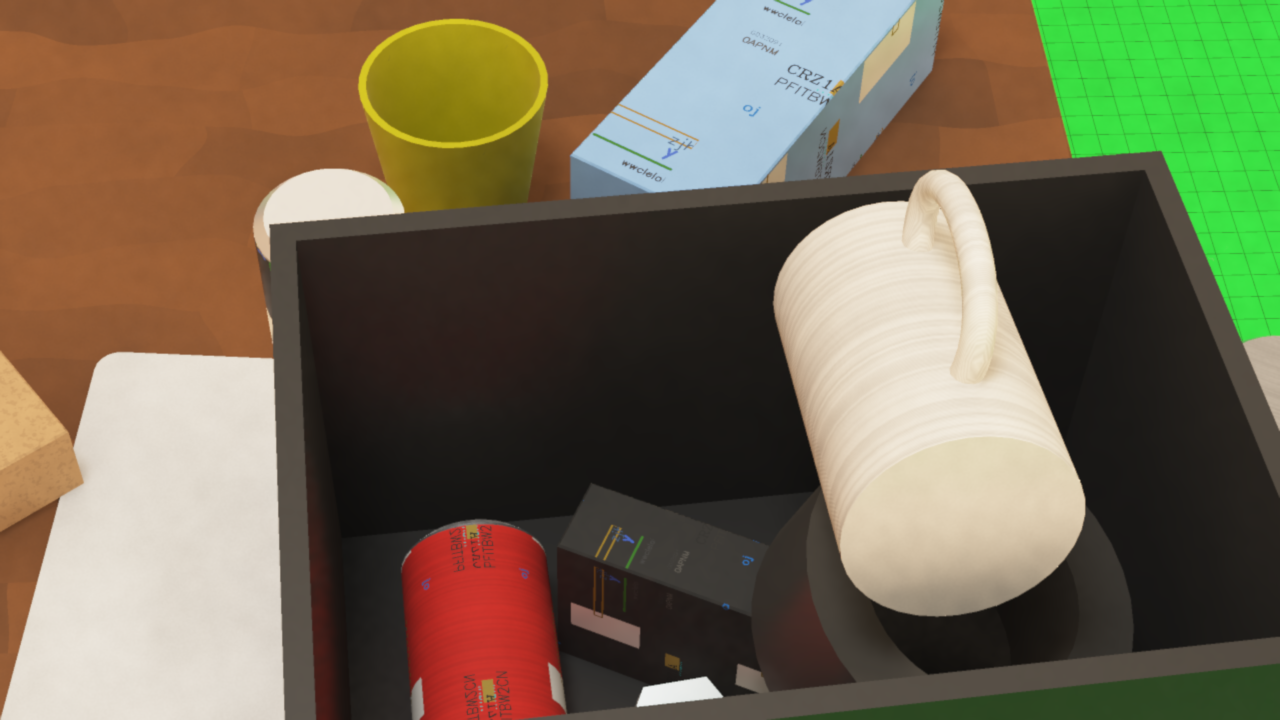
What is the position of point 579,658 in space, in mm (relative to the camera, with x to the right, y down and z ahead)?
(-22, 110, 764)

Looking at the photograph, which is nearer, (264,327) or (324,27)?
(264,327)

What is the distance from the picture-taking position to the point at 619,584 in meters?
0.715

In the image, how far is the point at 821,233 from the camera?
661mm

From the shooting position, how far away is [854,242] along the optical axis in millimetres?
649

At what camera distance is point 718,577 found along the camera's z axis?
705 millimetres

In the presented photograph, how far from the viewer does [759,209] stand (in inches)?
27.00

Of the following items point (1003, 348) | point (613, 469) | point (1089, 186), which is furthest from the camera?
point (613, 469)

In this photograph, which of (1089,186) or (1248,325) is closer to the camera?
(1089,186)

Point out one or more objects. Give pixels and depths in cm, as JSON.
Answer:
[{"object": "mug", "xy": [924, 407], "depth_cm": 58.7}, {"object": "cup", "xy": [455, 104], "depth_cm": 89.7}]

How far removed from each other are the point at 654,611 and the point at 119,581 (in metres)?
0.213

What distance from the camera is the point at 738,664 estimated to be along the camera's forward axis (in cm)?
72.2

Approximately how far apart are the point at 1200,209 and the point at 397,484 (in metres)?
1.391

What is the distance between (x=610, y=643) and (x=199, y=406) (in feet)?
0.686

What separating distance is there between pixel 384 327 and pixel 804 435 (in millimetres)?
174

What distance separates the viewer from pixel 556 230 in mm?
680

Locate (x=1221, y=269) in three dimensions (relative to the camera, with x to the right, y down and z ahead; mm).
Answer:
(547, -85, 1949)

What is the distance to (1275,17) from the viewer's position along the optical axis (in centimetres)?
218.2
